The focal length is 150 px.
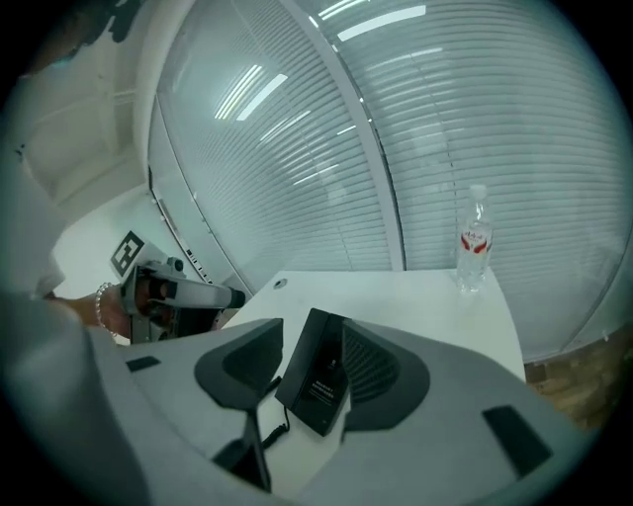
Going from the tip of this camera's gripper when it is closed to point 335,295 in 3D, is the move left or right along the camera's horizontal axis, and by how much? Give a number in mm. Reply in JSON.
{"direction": "right", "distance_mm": 66}

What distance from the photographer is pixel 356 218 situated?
1.448 ft

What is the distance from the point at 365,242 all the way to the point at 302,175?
0.296 meters

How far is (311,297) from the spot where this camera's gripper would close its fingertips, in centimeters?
38.8

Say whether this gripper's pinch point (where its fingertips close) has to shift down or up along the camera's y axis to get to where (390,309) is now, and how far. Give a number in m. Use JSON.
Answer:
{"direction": "down", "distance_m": 0.092}

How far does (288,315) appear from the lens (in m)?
0.444

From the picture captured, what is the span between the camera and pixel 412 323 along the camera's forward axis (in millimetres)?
269

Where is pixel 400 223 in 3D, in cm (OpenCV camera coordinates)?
(22.7, -7.1, 37.3)

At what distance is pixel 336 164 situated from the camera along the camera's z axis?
14.96 inches

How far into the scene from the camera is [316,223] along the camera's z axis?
20.42 inches

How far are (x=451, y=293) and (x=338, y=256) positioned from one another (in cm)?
37.0

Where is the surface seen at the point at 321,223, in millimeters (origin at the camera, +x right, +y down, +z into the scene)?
(19, -90, 510)

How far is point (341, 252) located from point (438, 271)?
12.40 inches

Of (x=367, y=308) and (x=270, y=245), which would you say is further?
(x=270, y=245)

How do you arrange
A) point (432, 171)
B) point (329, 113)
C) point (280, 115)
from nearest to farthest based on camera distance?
point (432, 171) < point (329, 113) < point (280, 115)

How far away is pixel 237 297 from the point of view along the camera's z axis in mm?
143

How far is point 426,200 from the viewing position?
315 millimetres

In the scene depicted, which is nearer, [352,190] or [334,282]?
[352,190]

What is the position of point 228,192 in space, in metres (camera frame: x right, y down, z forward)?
(-0.428, -0.283, 0.645)

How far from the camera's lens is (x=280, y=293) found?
22.33 inches

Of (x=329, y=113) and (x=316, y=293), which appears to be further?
(x=316, y=293)

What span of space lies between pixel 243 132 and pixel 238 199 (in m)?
0.294

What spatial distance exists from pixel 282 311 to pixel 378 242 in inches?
15.04

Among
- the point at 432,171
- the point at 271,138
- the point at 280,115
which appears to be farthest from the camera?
the point at 271,138

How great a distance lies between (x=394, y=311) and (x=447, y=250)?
238mm

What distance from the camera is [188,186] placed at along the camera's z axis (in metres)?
0.816

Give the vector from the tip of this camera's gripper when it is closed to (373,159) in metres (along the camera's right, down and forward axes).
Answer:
(0.137, -0.261, 0.194)
